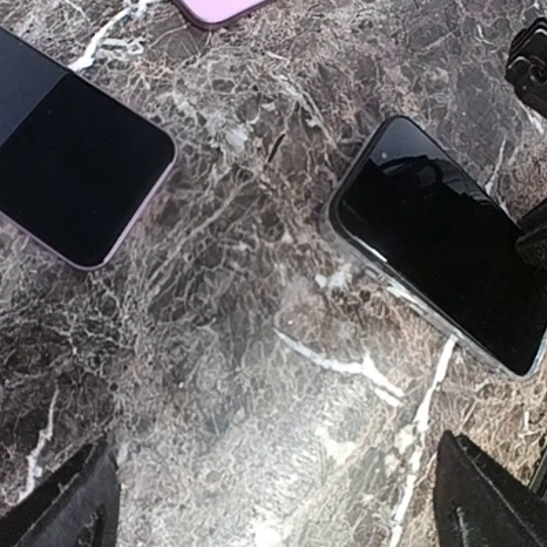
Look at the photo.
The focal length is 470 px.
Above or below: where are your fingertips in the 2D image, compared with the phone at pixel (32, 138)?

below

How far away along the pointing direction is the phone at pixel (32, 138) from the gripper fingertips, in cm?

12.0

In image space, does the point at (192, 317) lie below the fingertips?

no

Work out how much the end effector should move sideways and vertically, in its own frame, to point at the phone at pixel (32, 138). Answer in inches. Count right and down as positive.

-4.1, -1.7

